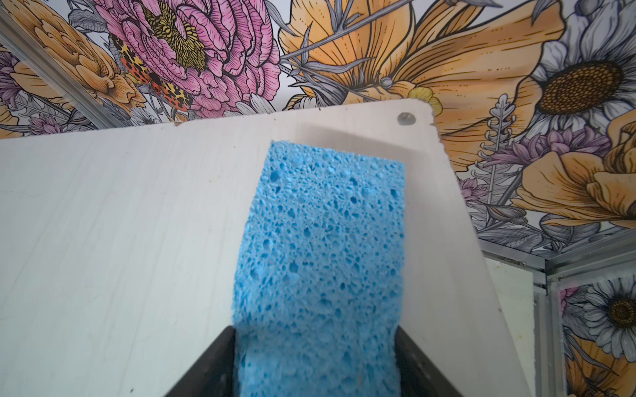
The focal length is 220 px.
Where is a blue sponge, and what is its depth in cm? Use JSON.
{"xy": [319, 280], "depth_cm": 9.0}
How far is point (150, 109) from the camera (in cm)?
56.2
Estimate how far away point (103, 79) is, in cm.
53.5
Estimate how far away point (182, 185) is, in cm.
15.1
